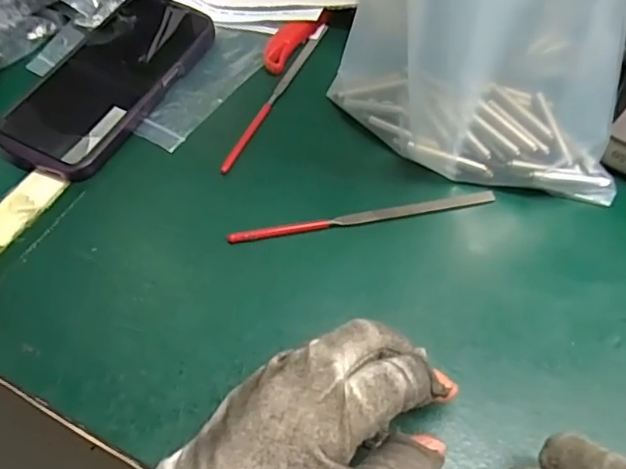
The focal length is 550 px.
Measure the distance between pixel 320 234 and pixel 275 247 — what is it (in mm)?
27

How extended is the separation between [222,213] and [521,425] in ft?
0.655

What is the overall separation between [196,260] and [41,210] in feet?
0.382

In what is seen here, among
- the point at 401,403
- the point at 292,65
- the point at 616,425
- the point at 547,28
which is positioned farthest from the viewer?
the point at 292,65

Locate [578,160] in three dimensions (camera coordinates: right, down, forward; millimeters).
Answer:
(153, -43, 316)

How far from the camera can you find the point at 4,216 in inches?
13.47

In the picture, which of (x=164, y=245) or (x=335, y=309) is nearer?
(x=335, y=309)

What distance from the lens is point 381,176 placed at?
1.150 ft

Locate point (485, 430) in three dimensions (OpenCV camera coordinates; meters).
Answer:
(0.079, 0.089, 0.250)

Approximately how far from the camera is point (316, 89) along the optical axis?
15.32 inches

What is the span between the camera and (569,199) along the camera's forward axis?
322 mm

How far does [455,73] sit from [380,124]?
0.054 metres

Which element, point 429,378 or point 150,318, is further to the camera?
point 150,318

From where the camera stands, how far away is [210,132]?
1.235ft

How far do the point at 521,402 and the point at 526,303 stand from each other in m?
0.054

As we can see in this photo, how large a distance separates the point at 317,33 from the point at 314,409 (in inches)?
12.51

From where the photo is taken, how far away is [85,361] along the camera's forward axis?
0.277 metres

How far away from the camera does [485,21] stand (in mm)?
320

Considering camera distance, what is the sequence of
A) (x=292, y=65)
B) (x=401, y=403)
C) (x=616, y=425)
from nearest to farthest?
(x=401, y=403)
(x=616, y=425)
(x=292, y=65)

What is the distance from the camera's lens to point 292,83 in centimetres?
39.5

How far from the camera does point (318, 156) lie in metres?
0.359

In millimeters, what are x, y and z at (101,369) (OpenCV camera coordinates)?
(-106, 68, 274)

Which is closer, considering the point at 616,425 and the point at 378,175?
the point at 616,425
